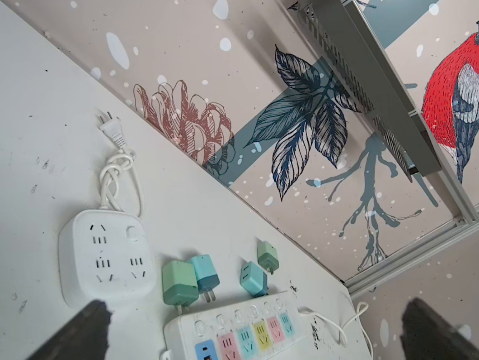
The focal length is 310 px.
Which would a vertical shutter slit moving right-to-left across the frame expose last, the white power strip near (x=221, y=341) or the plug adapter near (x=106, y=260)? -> the plug adapter
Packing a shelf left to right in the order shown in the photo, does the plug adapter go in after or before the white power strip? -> before
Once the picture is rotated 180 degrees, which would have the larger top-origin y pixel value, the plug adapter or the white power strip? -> the plug adapter
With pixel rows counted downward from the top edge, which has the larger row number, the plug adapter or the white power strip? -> the white power strip
